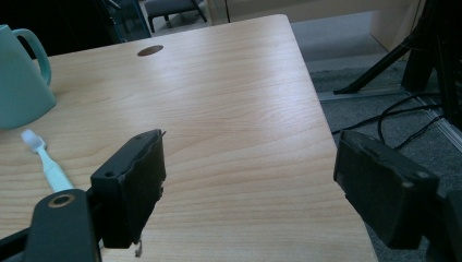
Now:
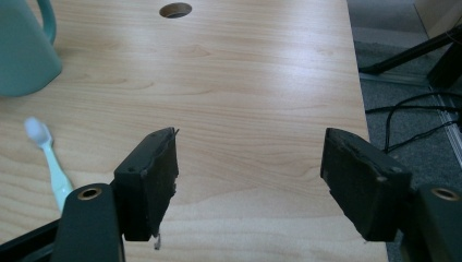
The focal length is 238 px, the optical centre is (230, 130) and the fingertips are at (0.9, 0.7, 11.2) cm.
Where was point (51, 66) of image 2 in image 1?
[47, 99]
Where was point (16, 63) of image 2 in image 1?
[17, 96]
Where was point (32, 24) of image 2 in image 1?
[30, 65]
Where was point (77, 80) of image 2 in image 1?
[69, 106]
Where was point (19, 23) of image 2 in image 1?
[20, 63]
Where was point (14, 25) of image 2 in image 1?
[16, 65]
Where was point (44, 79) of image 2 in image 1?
[40, 110]
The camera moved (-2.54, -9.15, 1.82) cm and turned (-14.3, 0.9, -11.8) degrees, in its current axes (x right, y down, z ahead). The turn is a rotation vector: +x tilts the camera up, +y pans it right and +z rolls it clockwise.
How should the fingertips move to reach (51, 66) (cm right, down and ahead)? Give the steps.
In image 1: (47, 99)
Lens distortion: small
Without the rotation = (47, 99) rotated by (14.3, -0.9, 11.8) degrees = (42, -8)
Parallax in y = -8 - 66 = -74 px
Pixels from centre = -8 - 130 = -138 px
Depth = (focal length · move down - pixels from centre · move ahead) / parallax = (238 · (-9.15) - (-138) · 1.82) / (-74) = (-2177.7 - (-251.16)) / (-74) = -1926.54 / (-74) = 26.0 cm
Right of the camera ≈ -19.8 cm
Down from the camera ≈ -7.2 cm
From the fingertips = (right, down, depth) - fingertips = (-19.8, -7.2, 26.0) - (0.9, 0.7, 11.2) = (-20.7, -7.9, 14.8) cm
Would the fingertips close on that exact spot? no
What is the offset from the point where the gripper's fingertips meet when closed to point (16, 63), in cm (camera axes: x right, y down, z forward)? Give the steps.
In image 1: (17, 96)
Lens distortion: small
Without the rotation = (17, 96) rotated by (14.3, -0.9, 11.8) degrees = (8, -19)
Parallax in y = -19 - 63 = -82 px
Pixels from centre = -19 - 130 = -149 px
Depth = (focal length · move down - pixels from centre · move ahead) / parallax = (238 · (-9.15) - (-149) · 1.82) / (-82) = (-2177.7 - (-271.18)) / (-82) = -1906.52 / (-82) = 23.3 cm
Right of the camera ≈ -21.2 cm
Down from the camera ≈ -6.6 cm
From the fingertips = (right, down, depth) - fingertips = (-21.2, -6.6, 23.3) - (0.9, 0.7, 11.2) = (-22.1, -7.3, 12.1) cm
Would the fingertips close on that exact spot? no
